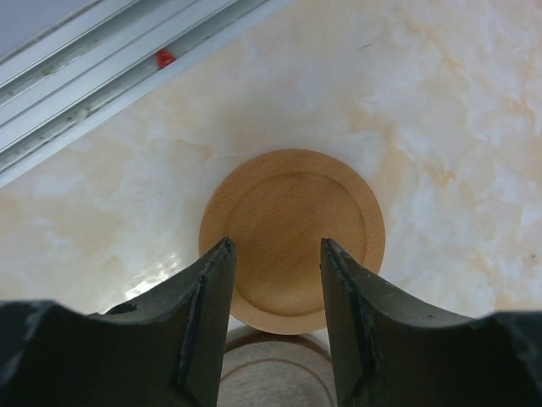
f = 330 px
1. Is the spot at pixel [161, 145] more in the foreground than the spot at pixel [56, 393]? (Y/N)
N
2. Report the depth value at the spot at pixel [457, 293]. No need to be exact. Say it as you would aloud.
eighteen centimetres
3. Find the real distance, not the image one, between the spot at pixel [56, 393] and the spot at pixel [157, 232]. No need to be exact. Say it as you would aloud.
twelve centimetres
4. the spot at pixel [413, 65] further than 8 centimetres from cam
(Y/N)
Y
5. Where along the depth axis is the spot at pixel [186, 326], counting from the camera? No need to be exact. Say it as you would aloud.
seven centimetres
